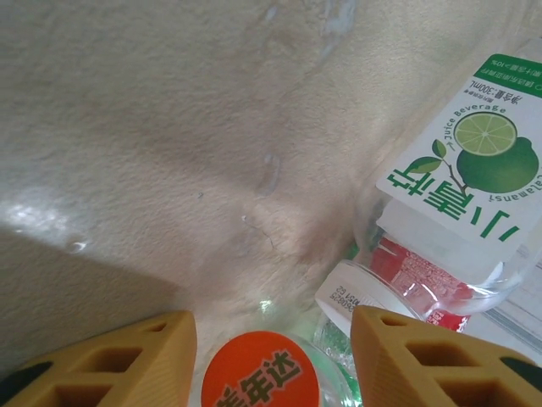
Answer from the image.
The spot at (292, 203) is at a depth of 10.7 centimeters.
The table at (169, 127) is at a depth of 5.8 centimeters.
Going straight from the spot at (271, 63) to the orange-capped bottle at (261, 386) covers 7.2 centimeters.
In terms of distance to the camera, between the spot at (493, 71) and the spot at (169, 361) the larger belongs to the spot at (493, 71).
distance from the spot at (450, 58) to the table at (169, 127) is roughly 13.2 centimeters
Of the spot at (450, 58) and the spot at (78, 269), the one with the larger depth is the spot at (450, 58).
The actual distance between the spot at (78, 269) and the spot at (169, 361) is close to 3.0 centimeters.
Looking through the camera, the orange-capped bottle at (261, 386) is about 7.8 centimeters away.
